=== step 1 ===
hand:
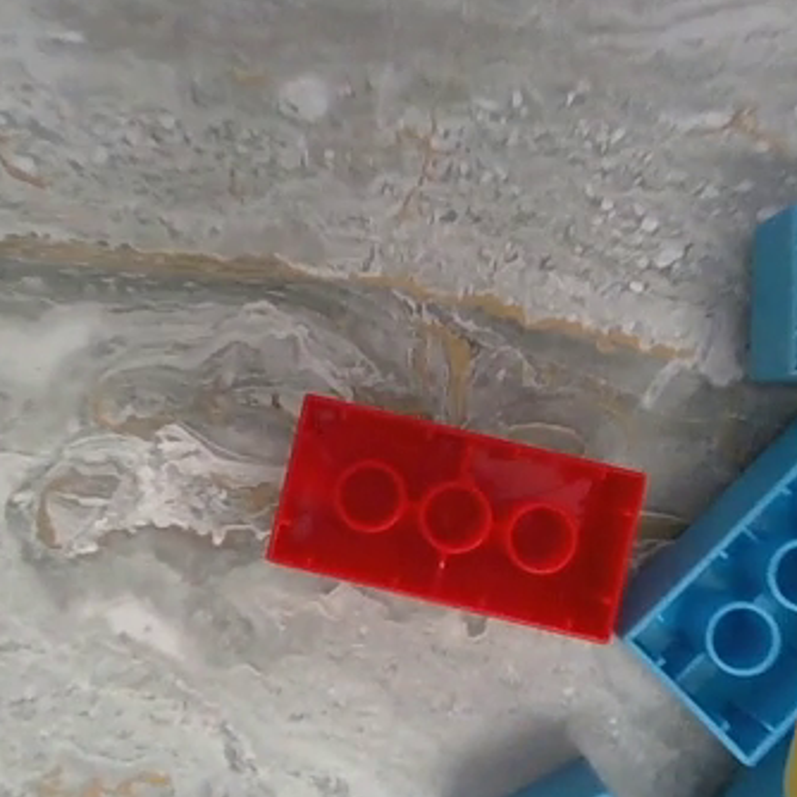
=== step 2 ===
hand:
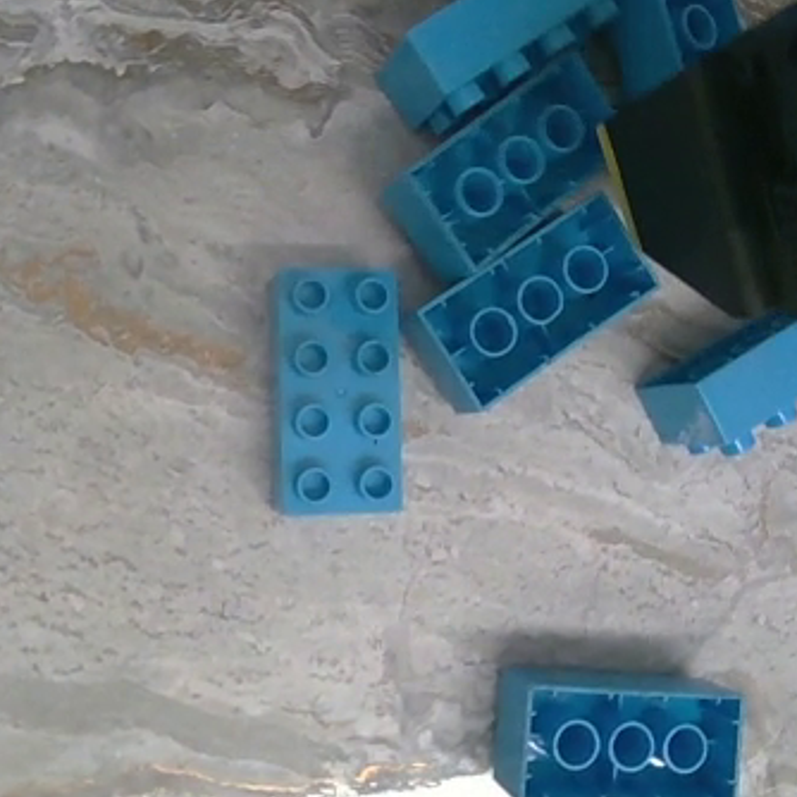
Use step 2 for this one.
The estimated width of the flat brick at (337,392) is 1.3 in.
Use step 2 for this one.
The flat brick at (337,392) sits 9.5 in from the camera.
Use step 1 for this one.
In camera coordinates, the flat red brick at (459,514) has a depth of 6.8 in.
